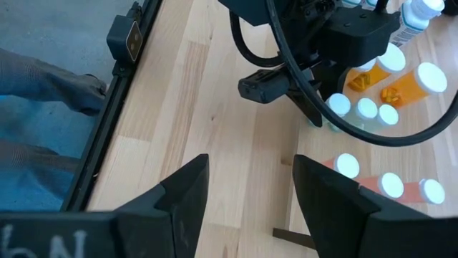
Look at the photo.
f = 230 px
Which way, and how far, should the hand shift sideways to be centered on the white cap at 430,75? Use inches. Right: 10 in.
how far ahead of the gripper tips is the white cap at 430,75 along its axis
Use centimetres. 22 cm.
